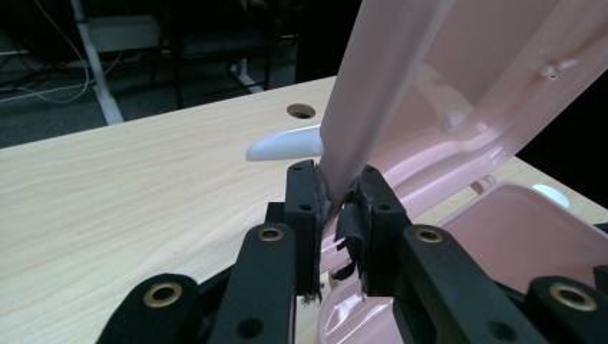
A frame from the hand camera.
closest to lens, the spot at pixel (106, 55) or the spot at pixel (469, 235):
The spot at pixel (469, 235)
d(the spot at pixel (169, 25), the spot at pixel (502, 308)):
133.5 cm
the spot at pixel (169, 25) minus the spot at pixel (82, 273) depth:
86.3 cm
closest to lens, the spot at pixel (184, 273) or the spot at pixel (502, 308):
The spot at pixel (502, 308)
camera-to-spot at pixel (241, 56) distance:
129.8 cm
